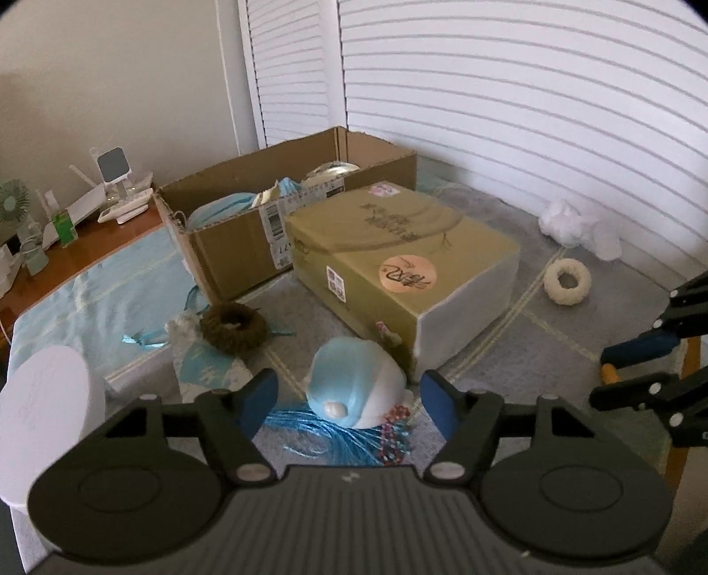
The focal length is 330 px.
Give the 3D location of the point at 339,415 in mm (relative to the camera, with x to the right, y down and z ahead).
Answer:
(-5, 53, 141)

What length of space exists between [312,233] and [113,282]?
243 mm

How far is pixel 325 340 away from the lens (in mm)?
213

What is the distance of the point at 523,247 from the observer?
27.0 centimetres

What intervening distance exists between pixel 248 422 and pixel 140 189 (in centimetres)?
72.8

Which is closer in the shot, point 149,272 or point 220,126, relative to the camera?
point 149,272

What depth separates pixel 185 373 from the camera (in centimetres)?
17.5

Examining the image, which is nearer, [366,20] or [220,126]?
[366,20]

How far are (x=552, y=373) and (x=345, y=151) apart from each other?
32.4cm

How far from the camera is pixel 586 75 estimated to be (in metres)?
0.198

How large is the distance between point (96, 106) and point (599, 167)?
999 mm

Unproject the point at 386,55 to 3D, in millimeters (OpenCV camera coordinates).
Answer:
(51, -338, 369)

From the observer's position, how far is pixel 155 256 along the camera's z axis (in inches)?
12.24

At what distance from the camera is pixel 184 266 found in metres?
0.284

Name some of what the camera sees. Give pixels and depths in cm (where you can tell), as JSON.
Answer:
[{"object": "patterned pouch", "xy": [207, 374], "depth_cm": 17.5}, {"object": "brown ring", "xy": [232, 330]}, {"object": "white-lidded jar", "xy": [40, 411]}, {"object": "blue tassel", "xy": [345, 444], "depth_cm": 15.8}]

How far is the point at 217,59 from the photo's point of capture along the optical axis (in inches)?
26.73

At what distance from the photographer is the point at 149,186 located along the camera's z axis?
647mm

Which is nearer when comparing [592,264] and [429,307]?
[429,307]
